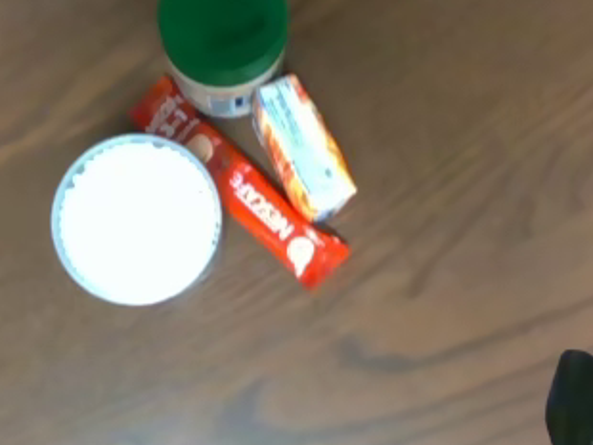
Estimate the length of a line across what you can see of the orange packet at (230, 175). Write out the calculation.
Real size ~ 15.1 cm
Endpoints: (147, 96), (330, 270)
Apparent size = sqrt((330 - 147)**2 + (270 - 96)**2) = 253 px
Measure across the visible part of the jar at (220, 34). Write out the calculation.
Real size ~ 6.1 cm
Endpoints: (161, 34), (285, 34)
Apparent size = 285 - 161 = 124 px
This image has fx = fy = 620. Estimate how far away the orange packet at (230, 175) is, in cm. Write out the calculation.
Depth = focal length * real size / apparent size = 620 * 15.1 / 253 = 37.0 cm
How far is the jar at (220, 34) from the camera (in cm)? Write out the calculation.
Depth = focal length * real size / apparent size = 620 * 6.1 / 124 = 30.5 cm
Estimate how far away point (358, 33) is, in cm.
39.0
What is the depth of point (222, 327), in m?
0.36
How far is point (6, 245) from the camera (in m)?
0.37
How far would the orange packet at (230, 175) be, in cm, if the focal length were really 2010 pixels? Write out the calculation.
Depth = focal length * real size / apparent size = 2010 * 15.1 / 253 = 120.0 cm
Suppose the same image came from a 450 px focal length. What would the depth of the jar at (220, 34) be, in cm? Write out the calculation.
Depth = focal length * real size / apparent size = 450 * 6.1 / 124 = 22.1 cm
